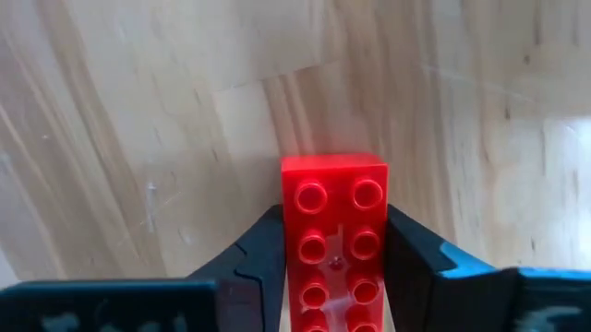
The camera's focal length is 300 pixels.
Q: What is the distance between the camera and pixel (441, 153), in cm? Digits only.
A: 11.2
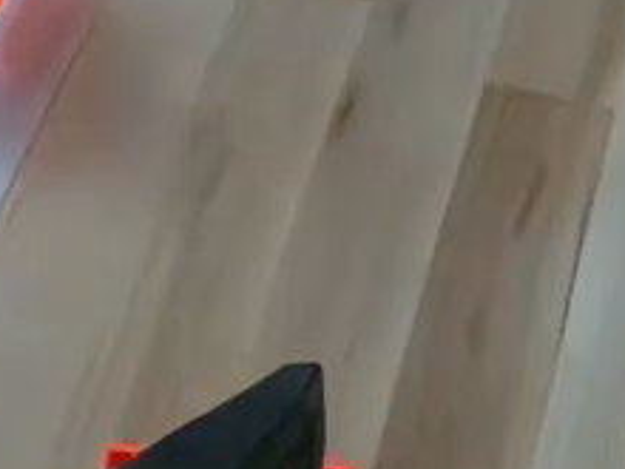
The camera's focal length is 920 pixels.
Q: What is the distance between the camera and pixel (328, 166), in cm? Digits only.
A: 29.5
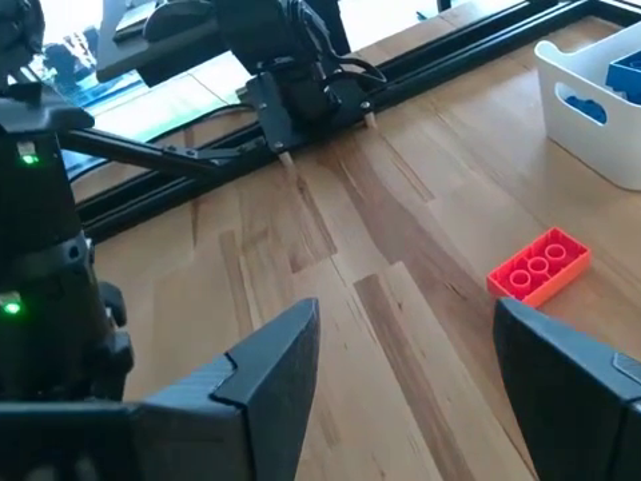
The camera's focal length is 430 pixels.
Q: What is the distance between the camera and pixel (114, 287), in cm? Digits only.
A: 30.5
